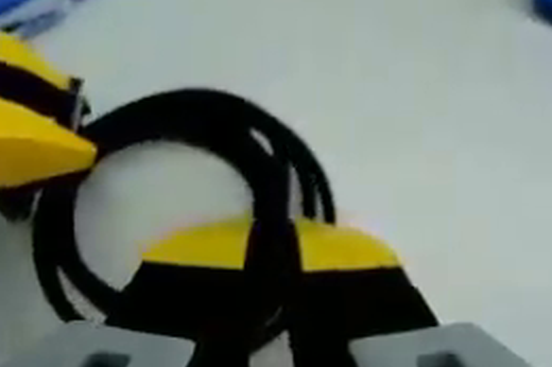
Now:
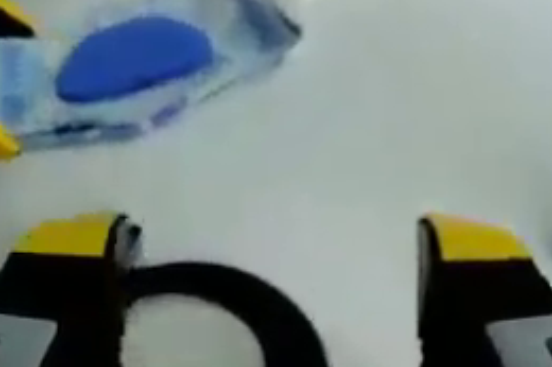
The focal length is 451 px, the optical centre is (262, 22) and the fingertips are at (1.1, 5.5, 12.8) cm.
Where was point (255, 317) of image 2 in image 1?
[223, 143]
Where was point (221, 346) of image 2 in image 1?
[197, 187]
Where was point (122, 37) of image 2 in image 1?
out of view
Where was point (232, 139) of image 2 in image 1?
out of view
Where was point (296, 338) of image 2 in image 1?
[271, 147]
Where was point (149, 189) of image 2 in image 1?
[84, 56]
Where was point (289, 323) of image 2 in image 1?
[259, 134]
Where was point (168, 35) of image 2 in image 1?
out of view
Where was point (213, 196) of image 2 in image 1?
[148, 39]
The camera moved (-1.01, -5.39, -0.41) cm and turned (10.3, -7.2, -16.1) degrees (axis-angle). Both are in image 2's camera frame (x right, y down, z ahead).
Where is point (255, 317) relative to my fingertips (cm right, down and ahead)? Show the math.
In image 1: (223, 143)
Lens distortion: too large to triangulate
Depth ≈ 16.0 cm
Right of the camera ≈ -0.3 cm
Down from the camera ≈ 12.4 cm
Offset = (right, down, depth) - fingertips = (-0.3, 12.4, 16.0) - (1.1, 5.5, 12.8) = (-1.4, 6.9, 3.2) cm
Is that point where the fingertips would close? no
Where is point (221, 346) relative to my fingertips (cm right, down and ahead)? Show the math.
In image 1: (197, 187)
Lens distortion: too large to triangulate
Depth ≈ 15.3 cm
Right of the camera ≈ -1.7 cm
Down from the camera ≈ 13.7 cm
Offset = (right, down, depth) - fingertips = (-1.7, 13.7, 15.3) - (1.1, 5.5, 12.8) = (-2.8, 8.2, 2.5) cm
Is that point where the fingertips would close? no
